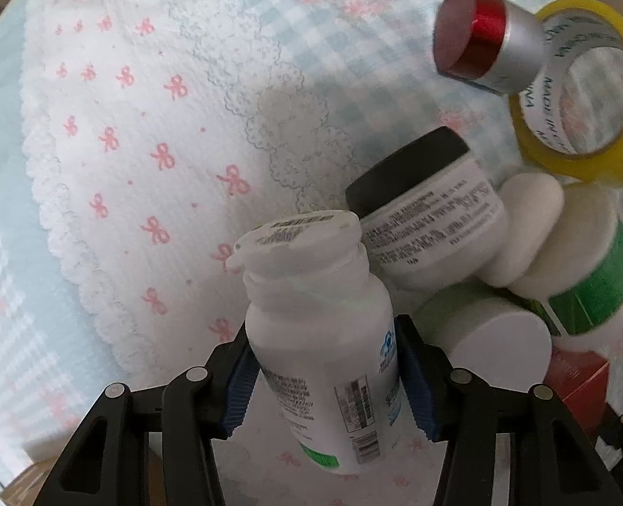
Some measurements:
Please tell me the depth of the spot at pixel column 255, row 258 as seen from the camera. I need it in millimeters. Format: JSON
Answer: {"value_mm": 81}
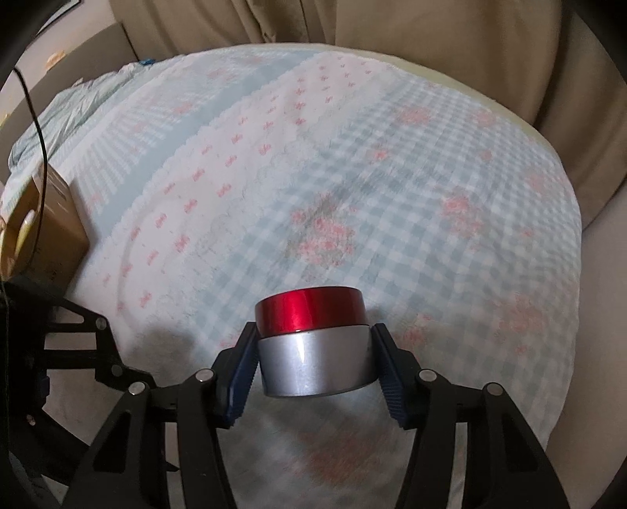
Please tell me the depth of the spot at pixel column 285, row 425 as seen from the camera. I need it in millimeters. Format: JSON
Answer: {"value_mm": 127}
